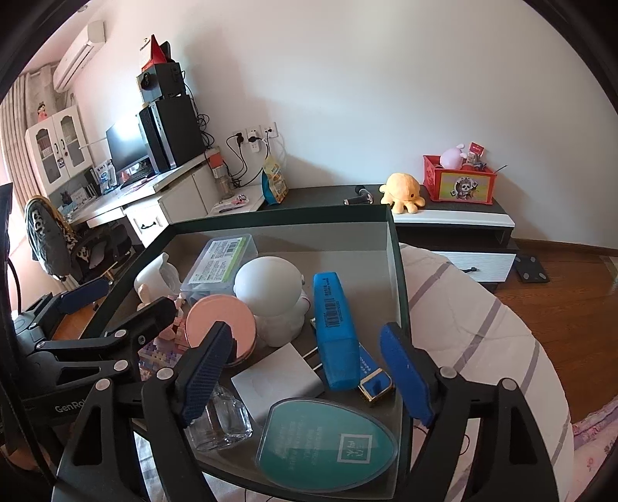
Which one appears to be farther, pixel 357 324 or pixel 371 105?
pixel 371 105

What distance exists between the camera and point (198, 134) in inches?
40.91

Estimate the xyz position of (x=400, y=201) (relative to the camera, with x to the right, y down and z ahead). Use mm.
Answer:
(385, -252, 878)

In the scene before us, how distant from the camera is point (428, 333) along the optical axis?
161 millimetres

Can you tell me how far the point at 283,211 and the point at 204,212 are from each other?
1020 millimetres

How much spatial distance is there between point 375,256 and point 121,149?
5.603 feet

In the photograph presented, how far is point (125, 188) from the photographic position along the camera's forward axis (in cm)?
108.8

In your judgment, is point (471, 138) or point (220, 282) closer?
point (220, 282)

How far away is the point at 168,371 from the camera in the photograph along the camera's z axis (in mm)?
71

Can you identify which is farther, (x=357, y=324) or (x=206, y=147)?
(x=206, y=147)

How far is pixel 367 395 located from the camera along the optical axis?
0.404 ft

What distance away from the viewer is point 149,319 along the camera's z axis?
11.2cm

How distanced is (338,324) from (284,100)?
1156 millimetres

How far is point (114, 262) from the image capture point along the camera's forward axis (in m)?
1.296

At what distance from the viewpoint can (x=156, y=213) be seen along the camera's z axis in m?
0.864

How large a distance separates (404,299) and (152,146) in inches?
47.92

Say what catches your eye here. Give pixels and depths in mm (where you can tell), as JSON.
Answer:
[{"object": "glass bottle", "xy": [224, 421]}, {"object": "teal oval case", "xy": [324, 443], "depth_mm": 90}, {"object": "copper tin", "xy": [218, 309], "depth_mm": 139}, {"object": "box", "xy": [278, 216], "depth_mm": 245}, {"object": "striped bedcover", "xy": [482, 328], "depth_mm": 147}, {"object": "blue highlighter", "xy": [333, 328], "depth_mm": 147}]

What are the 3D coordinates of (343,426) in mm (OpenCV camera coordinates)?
(19, 80, 97)
